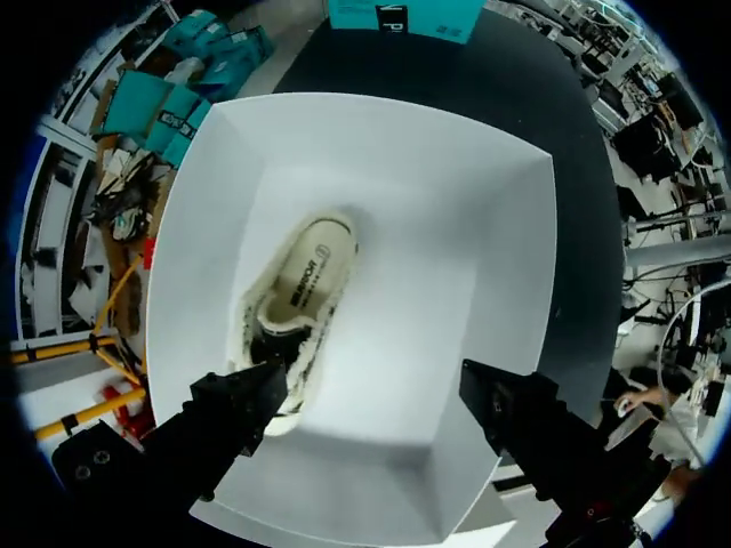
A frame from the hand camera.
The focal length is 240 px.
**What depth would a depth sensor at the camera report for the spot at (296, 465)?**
22.3 centimeters.

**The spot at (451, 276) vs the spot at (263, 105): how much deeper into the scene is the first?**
12.3 centimeters.

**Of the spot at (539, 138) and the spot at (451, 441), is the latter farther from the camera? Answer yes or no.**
No.

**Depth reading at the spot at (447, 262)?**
27.3 centimeters.

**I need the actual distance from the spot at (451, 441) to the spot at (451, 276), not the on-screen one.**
19.1 centimeters.

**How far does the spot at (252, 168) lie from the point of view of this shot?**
24.4 centimeters.

